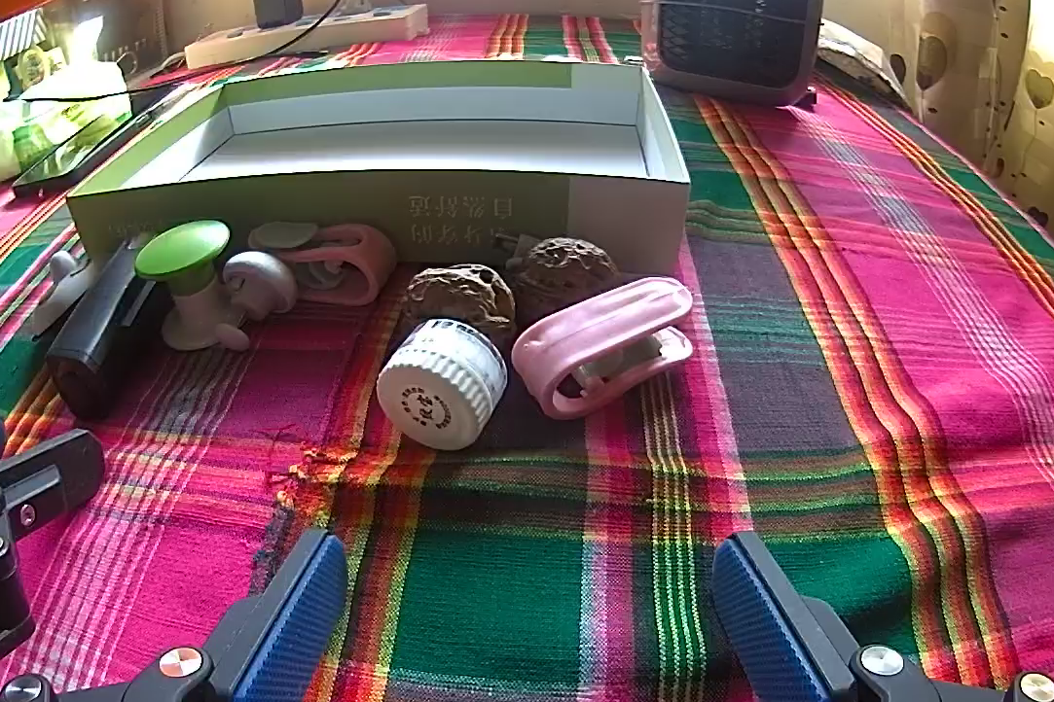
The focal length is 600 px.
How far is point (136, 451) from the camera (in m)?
0.14
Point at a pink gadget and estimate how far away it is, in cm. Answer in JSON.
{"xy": [586, 354], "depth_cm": 14.0}
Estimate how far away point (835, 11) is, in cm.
51.6
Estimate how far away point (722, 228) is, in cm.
22.3
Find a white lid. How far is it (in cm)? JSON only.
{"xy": [440, 389], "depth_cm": 12.9}
